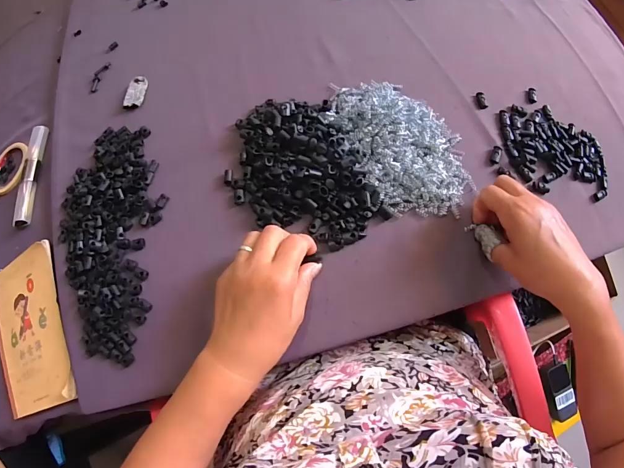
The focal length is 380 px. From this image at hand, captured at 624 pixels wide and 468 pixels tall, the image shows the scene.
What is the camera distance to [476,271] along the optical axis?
347mm

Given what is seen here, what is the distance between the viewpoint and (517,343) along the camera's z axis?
0.35 meters

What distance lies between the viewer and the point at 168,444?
253 millimetres

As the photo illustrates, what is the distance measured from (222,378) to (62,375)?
0.25m

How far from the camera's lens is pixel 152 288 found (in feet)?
1.20

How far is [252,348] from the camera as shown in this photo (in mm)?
282

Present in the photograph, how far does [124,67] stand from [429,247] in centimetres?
47.7

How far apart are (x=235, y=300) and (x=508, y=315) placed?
11.12 inches

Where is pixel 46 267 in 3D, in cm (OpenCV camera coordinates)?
(-34.5, 2.6, 40.2)

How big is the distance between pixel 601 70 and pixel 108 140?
70.1cm

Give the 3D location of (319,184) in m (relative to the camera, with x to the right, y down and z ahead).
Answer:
(0.007, -0.047, 0.357)

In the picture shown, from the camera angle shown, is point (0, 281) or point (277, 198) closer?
point (277, 198)

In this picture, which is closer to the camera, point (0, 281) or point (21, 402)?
point (21, 402)

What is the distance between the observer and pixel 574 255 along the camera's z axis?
0.26 m

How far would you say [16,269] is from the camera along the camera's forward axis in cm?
41.1

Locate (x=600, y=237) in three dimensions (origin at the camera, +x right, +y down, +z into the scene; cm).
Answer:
(33.2, -1.4, 34.7)

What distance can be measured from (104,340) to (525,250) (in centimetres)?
41.6

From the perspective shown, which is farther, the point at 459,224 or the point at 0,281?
the point at 0,281

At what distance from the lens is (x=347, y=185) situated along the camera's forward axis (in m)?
0.36

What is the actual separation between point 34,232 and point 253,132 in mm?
345

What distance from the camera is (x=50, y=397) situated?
35.0 cm
